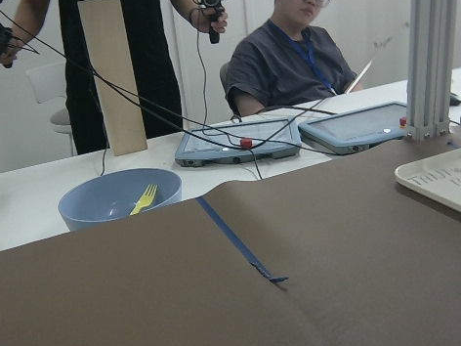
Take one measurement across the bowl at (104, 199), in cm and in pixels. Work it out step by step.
True size ≈ 19.7 cm
Edge pixels: (58, 210), (180, 178)
Apparent size = √((180 − 58)² + (210 − 178)²) = 126 px
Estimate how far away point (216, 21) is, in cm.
137.5
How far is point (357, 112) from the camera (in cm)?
117.5
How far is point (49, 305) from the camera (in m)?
0.460
